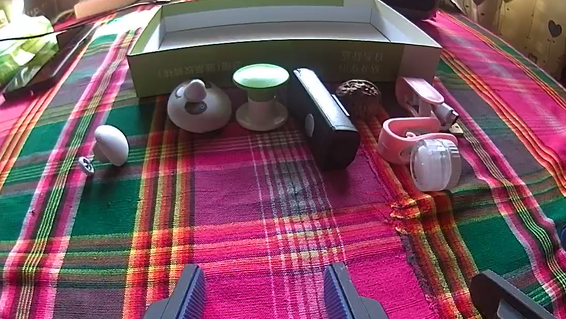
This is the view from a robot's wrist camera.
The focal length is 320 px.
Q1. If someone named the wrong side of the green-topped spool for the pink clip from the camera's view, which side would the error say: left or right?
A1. Left

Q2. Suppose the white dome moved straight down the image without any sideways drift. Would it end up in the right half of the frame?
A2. No

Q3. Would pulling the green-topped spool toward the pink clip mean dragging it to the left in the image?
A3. No

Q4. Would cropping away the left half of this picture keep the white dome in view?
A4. No

